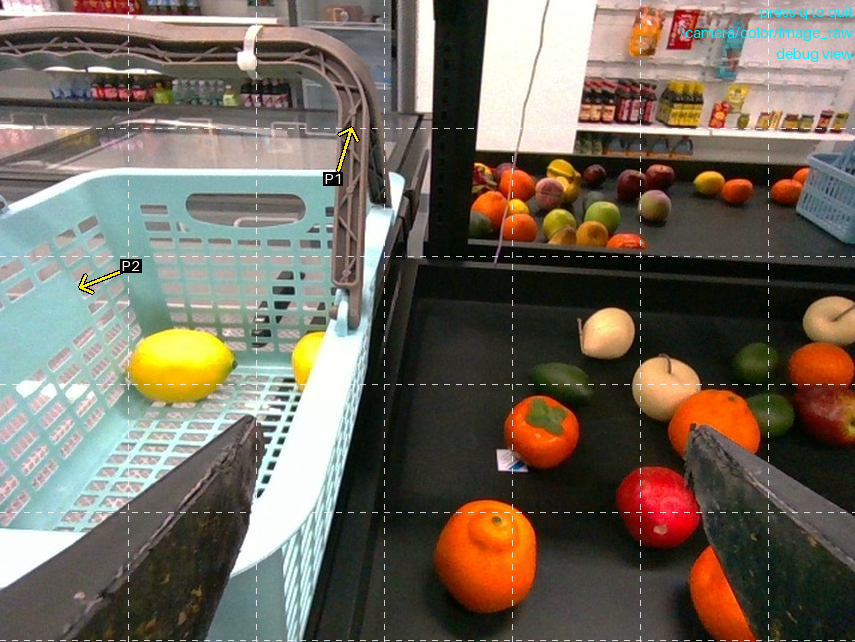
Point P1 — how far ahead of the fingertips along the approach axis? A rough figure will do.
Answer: It's 172 millimetres.
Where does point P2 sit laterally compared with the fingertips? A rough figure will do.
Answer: Best guess: 290 millimetres left.
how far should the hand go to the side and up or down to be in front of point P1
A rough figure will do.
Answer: 43 millimetres left and 28 millimetres up in the gripper's own frame.
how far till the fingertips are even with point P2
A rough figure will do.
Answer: 312 millimetres or so.
